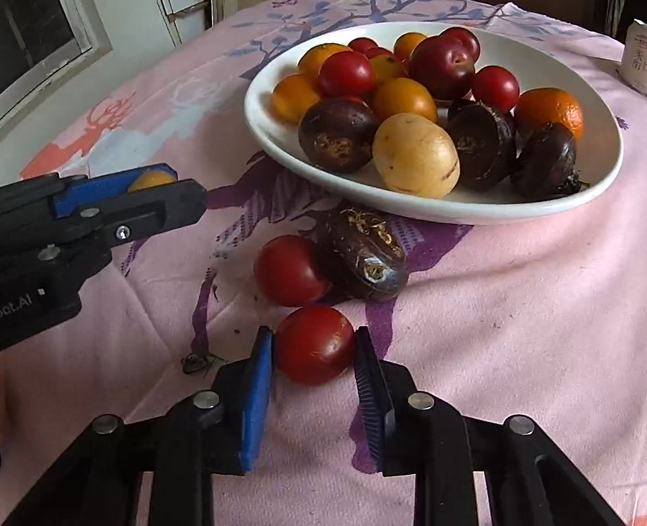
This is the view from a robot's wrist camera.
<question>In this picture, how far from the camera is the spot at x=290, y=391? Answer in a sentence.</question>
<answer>That's 5.0 inches.</answer>
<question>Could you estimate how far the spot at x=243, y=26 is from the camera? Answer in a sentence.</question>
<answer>The camera is 16.4 inches from the spot at x=243, y=26.</answer>
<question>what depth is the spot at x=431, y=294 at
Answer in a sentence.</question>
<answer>It's about 5.6 inches away.</answer>
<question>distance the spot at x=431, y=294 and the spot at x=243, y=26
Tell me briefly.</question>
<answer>About 19.4 inches, straight-line.</answer>
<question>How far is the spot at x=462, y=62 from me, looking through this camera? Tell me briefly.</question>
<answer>About 6.2 inches from the camera.</answer>
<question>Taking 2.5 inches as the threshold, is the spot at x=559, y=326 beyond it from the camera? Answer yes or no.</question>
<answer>Yes</answer>
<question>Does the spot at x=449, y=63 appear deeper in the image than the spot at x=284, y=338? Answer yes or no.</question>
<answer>Yes</answer>
